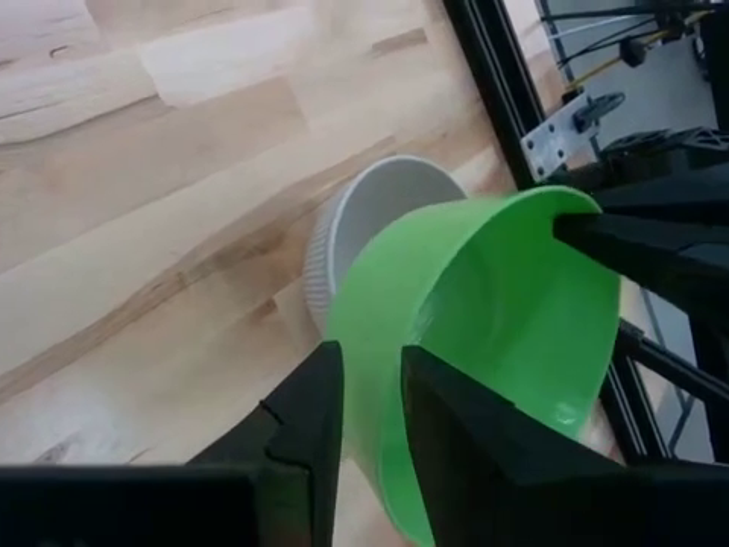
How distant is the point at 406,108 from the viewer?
0.439m

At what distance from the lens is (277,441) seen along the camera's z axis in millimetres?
63

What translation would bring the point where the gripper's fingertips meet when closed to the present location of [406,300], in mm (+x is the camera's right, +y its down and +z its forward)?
(8, -14, 10)

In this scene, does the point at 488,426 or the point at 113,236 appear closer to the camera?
the point at 488,426

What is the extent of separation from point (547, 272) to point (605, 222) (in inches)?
1.46

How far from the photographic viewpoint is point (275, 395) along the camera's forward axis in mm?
78

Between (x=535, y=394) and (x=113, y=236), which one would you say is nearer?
(x=535, y=394)

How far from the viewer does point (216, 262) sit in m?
0.306

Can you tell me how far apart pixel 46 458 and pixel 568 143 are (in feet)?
1.878

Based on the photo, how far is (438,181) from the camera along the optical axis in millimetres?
343

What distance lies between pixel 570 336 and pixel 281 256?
7.86 inches

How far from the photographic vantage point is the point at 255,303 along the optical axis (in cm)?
32.1

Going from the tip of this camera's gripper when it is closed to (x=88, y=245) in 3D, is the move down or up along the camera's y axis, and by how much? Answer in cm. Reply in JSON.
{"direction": "up", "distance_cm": 3.6}

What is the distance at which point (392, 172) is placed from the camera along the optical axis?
32.0 centimetres

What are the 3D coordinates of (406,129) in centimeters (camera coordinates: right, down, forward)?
(3.6, -12.6, 43.6)

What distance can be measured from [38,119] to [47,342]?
0.118 meters

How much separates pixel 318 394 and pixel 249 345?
24.6 cm

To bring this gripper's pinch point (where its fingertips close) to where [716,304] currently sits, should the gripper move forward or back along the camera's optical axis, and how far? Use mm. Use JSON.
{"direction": "forward", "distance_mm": 49}

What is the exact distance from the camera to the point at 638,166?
43.3cm

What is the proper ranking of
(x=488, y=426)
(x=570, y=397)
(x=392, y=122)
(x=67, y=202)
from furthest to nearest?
(x=392, y=122), (x=67, y=202), (x=570, y=397), (x=488, y=426)

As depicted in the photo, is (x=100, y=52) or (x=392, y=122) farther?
(x=392, y=122)

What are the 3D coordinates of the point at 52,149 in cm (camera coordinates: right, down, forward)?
(-16.7, -6.6, 25.0)

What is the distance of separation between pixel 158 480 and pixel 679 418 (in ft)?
2.712

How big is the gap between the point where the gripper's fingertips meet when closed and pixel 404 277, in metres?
0.027

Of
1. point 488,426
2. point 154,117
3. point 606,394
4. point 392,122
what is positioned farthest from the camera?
point 606,394

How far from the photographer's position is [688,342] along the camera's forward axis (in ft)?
2.691

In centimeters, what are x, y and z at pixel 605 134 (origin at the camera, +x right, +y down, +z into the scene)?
(30.2, -17.5, 64.3)
